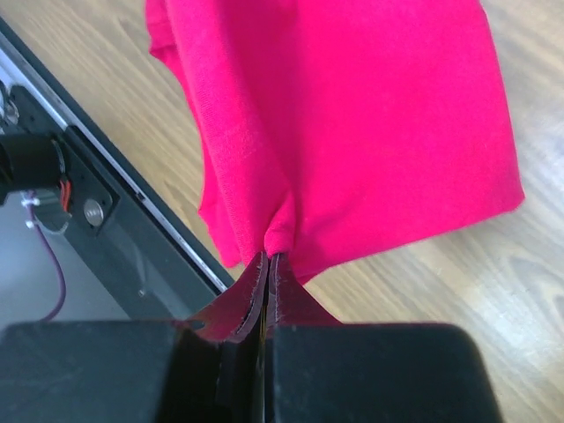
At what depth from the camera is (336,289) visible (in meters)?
0.279

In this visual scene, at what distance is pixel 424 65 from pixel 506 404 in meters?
0.234

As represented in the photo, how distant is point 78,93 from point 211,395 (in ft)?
1.331

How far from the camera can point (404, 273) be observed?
0.825 feet

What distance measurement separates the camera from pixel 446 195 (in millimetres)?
197

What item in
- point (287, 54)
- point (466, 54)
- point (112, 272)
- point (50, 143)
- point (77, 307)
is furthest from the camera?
point (77, 307)

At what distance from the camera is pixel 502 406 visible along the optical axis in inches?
9.50

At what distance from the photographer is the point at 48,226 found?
1.442 ft

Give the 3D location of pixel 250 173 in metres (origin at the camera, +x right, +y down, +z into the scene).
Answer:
(-0.016, -0.019, 0.165)

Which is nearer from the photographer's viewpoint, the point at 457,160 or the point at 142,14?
the point at 457,160

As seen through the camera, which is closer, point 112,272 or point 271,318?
point 271,318

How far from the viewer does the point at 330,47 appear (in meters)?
0.209

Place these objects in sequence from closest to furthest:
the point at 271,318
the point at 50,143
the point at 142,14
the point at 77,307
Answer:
the point at 271,318 < the point at 142,14 < the point at 50,143 < the point at 77,307

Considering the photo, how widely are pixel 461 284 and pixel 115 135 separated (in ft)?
1.110

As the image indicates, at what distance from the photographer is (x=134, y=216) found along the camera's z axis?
1.194 feet

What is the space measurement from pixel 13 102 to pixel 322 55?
1.280ft

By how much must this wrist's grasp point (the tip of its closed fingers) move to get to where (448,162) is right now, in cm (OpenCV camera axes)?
(9.8, -4.8, 4.7)

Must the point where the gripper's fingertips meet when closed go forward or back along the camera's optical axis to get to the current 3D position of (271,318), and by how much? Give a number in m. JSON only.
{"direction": "back", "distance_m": 0.071}

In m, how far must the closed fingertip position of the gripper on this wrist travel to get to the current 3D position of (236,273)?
0.182

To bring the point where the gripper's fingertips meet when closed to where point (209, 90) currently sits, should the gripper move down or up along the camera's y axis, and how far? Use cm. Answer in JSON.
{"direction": "up", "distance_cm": 8.0}

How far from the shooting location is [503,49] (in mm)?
196

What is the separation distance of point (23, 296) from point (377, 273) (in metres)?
0.468

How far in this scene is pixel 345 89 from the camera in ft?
0.687

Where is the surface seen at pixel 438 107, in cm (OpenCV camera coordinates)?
(8.7, -6.0, 19.6)

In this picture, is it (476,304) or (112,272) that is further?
(112,272)

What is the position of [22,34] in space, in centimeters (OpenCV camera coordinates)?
(-29.1, -20.0, 38.4)

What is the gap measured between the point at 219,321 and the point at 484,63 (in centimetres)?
19.7
